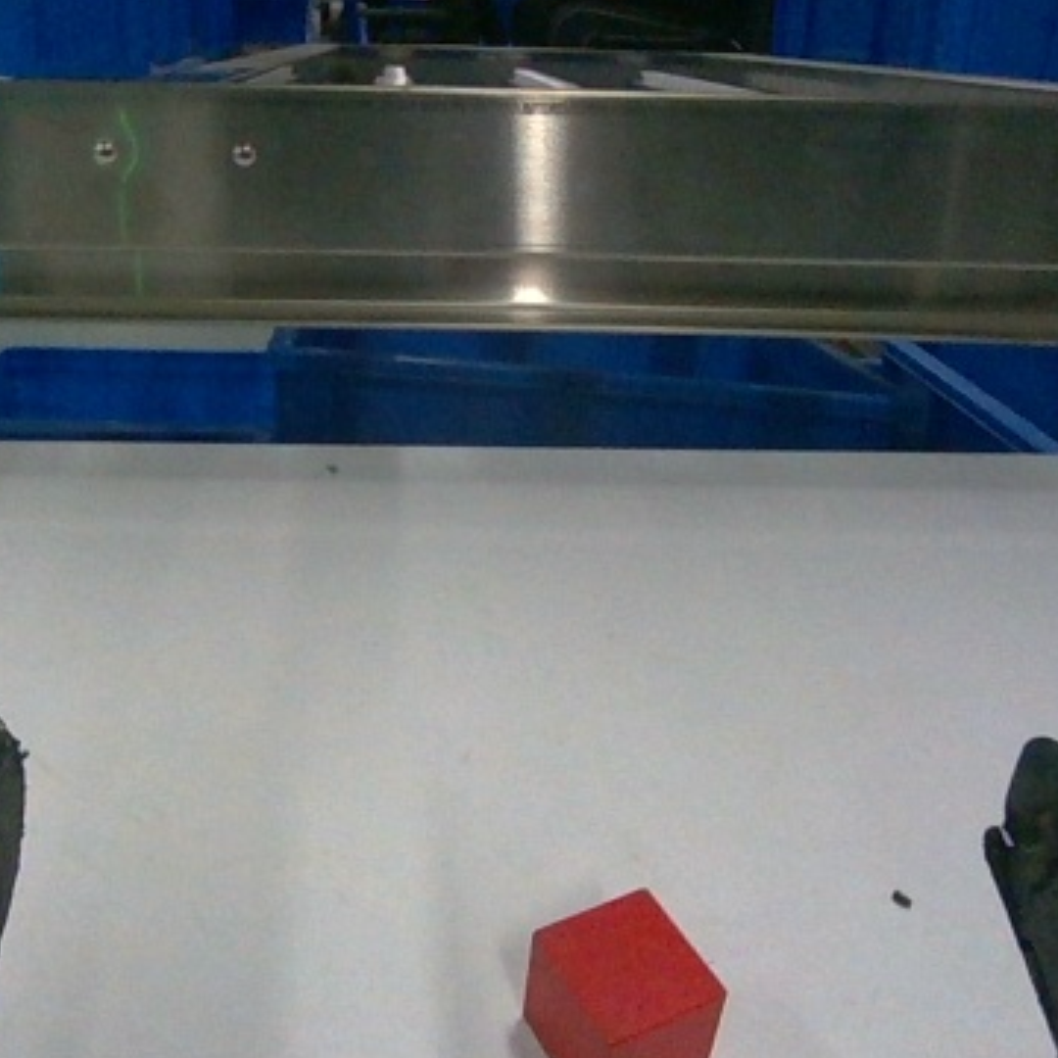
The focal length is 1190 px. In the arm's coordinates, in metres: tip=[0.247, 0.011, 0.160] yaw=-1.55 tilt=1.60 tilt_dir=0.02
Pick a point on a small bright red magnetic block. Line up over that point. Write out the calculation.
Small bright red magnetic block: pixel (624, 1003)
Spot straight below the gripper: below the image
Error right in the image ≈ 0.044 m
Error up in the image ≈ 0.111 m
Image right, in the arm's axes = (cos(yaw), sin(yaw)) = (cos(-1.55), sin(-1.55)) = (0.021, -1.000)
Image up, in the arm's axes = (-sin(yaw), cos(yaw)) = (1.000, 0.021)
Move = error right * image right + error up * image up = 0.044 * (0.021, -1.000) + 0.111 * (1.000, 0.021) = (0.112, -0.042) m
Goal = tip + move = (0.247, 0.011) + (0.112, -0.042) = (0.359, -0.031) m
Distance to move = sqrt(0.112^2 + (-0.042)^2) = 0.120 m
Lined up before moving (within 0.02 m)? 0.120 >= 0.02, so no
